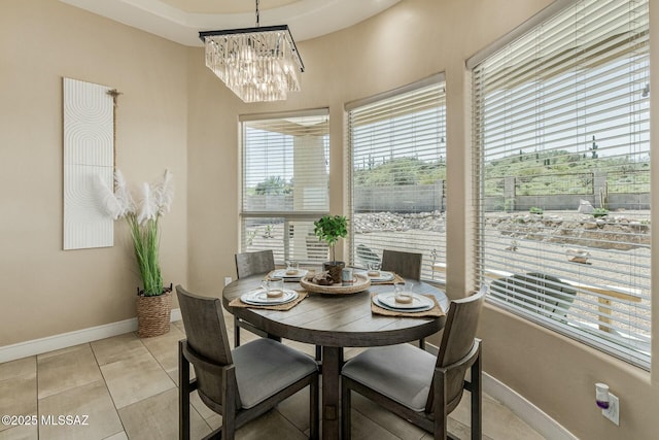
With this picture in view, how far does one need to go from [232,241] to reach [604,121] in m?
3.42

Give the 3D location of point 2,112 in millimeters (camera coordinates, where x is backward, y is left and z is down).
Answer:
(-2627, 2770, -907)

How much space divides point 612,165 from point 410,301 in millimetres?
1220

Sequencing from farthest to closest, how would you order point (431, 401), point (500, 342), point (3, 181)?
point (3, 181)
point (500, 342)
point (431, 401)

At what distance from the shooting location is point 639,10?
143cm

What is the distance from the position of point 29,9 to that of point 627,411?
5050 millimetres

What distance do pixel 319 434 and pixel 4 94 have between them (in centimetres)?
366

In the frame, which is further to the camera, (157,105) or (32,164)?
(157,105)

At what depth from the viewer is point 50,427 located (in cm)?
191

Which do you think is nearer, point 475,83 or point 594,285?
point 594,285

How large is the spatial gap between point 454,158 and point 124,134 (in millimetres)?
3284

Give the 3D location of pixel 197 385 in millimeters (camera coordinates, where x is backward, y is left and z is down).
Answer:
(-1582, 675, 846)

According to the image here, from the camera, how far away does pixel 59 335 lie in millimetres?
2928

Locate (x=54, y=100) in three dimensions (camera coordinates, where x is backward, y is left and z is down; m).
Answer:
(-2.86, 2.54, -1.10)

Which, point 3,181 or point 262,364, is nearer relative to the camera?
point 262,364

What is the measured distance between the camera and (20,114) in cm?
270

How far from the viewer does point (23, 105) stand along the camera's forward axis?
2715 millimetres

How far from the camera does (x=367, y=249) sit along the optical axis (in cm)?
328

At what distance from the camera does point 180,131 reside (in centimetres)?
369

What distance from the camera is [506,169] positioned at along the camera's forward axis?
2154 millimetres

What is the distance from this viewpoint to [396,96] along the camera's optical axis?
294 cm

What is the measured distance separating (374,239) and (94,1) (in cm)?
350

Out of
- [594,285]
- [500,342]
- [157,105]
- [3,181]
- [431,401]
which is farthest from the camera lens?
[157,105]
